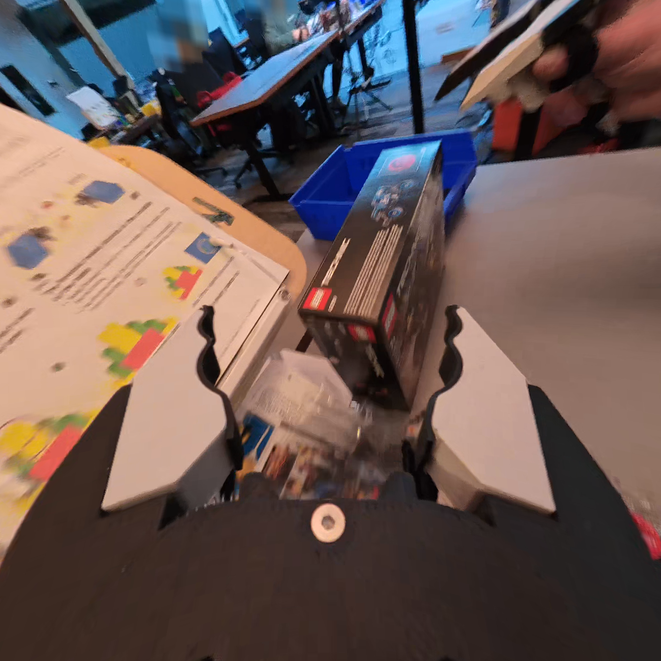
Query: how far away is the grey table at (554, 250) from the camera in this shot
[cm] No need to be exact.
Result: Close to 40 cm.
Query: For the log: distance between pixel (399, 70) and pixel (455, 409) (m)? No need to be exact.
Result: 4.65 m or so.
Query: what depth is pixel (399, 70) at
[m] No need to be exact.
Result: Its depth is about 3.37 m.
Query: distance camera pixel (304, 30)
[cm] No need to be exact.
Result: The depth is 246 cm.
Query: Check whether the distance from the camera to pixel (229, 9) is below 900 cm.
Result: yes
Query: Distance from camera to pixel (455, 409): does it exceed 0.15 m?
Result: no
